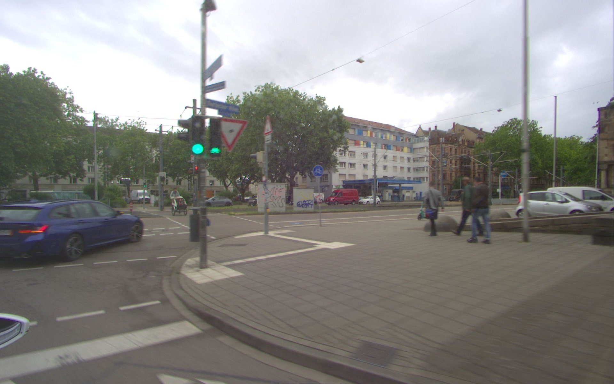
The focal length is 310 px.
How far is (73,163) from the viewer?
61348 mm

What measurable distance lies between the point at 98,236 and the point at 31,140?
41762 mm

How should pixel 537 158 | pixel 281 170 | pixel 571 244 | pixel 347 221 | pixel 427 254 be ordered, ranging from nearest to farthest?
pixel 427 254, pixel 571 244, pixel 347 221, pixel 281 170, pixel 537 158

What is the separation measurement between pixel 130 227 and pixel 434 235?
9.91 metres

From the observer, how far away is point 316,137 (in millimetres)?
50162

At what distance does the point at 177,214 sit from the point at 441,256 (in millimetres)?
18343

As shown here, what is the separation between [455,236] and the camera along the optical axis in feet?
32.7

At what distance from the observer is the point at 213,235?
12.4 metres

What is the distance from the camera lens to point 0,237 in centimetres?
664

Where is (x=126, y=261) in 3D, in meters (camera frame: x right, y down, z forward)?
(-4.47, 1.51, 7.75)

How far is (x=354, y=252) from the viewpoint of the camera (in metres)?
8.00

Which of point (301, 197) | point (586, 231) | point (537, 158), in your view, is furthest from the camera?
point (537, 158)

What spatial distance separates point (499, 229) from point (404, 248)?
467 cm

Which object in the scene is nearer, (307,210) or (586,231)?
(586,231)

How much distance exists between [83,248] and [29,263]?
106cm

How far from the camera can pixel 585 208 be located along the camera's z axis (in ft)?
49.3

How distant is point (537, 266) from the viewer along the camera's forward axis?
581 centimetres

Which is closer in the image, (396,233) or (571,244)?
(571,244)

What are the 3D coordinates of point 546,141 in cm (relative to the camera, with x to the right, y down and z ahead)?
(6067, -1372, 7965)

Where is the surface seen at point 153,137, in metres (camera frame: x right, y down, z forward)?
(-33.74, -12.63, 68.77)

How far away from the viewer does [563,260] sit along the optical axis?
6.26m

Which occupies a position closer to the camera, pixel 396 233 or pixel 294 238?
pixel 294 238

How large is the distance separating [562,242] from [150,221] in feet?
58.1
